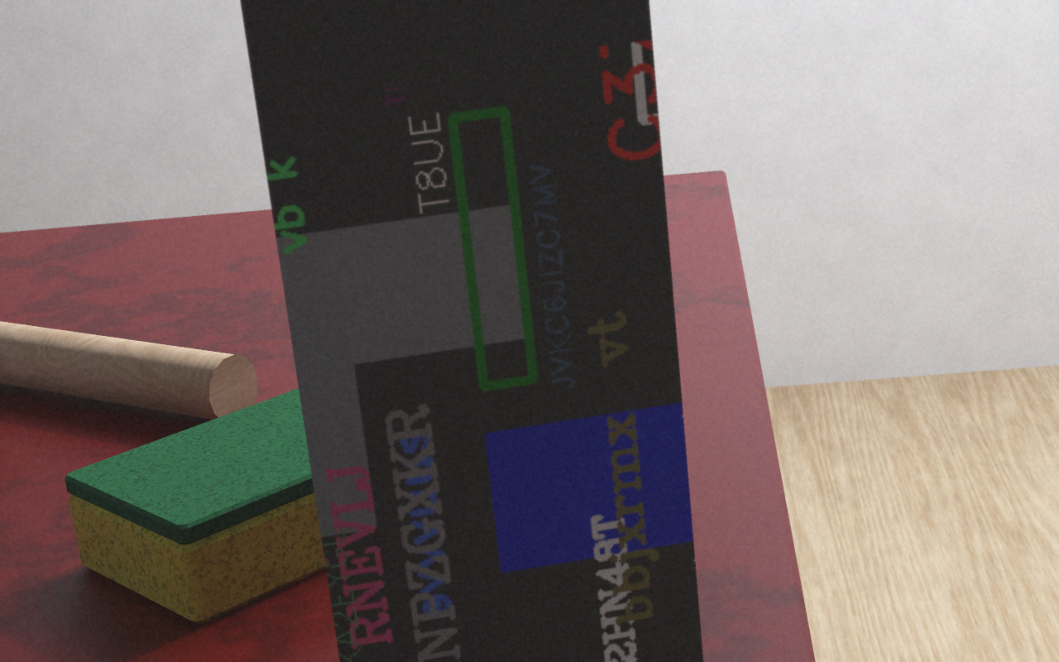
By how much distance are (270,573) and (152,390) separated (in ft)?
0.544

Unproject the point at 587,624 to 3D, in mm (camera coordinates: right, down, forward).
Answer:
(10, 48, 296)

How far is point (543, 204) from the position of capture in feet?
0.901

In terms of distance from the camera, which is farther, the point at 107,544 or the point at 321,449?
the point at 107,544

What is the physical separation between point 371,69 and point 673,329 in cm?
6.2

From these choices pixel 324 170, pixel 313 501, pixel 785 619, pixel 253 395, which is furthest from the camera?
pixel 253 395

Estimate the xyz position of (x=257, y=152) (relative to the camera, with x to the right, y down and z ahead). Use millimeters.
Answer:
(-427, -280, 2850)

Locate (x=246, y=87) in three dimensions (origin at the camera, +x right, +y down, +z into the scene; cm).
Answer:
(-44.0, -37.8, 281.9)

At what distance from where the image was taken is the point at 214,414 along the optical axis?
648 millimetres

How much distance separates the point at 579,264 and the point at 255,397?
40.2 centimetres

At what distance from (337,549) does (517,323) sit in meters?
0.046

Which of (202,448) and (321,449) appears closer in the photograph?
(321,449)

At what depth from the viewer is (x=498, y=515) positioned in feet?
0.945

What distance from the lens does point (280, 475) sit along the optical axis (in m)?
0.521

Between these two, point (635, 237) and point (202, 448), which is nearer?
point (635, 237)

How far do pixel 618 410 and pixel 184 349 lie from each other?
40.3 cm

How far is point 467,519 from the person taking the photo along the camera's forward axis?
0.942 ft

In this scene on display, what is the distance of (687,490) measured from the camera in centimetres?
29.2

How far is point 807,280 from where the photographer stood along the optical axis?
2862mm

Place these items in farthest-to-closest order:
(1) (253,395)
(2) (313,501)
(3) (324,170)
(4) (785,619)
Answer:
(1) (253,395)
(2) (313,501)
(4) (785,619)
(3) (324,170)

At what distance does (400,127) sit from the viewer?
0.268 metres

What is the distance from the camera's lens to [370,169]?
0.269m
